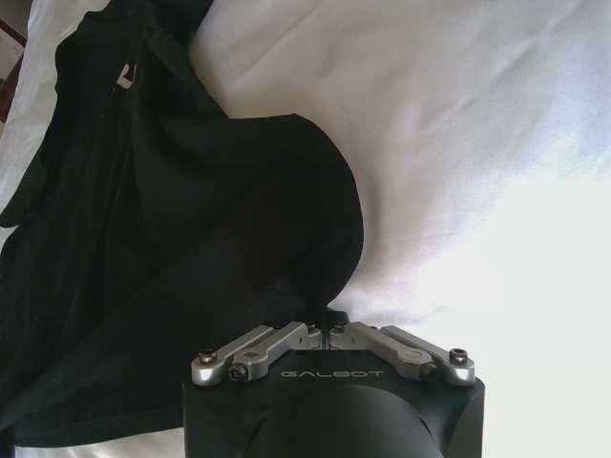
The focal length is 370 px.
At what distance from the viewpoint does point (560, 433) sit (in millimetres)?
148

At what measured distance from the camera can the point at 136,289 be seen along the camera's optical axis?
0.282 metres

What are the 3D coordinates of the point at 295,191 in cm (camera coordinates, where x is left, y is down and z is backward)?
(0.4, -2.5, -22.9)

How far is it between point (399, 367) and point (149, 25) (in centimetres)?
35.5

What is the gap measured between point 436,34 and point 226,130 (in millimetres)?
143

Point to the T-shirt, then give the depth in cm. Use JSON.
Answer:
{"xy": [191, 210], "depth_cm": 26.8}

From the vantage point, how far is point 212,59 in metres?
0.326

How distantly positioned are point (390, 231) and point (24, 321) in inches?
16.13

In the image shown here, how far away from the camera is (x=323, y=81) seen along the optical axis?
243 mm

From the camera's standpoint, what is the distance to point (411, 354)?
4.98 inches

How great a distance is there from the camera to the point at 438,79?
0.640 ft

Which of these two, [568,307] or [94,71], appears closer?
[568,307]

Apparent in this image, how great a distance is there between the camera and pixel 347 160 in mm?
220

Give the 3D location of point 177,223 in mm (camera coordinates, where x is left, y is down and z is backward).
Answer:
(92, -6, -276)

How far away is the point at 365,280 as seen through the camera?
19.6 centimetres

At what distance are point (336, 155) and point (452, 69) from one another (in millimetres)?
75

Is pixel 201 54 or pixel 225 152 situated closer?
pixel 225 152

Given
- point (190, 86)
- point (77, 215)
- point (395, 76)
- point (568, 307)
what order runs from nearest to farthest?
1. point (568, 307)
2. point (395, 76)
3. point (190, 86)
4. point (77, 215)
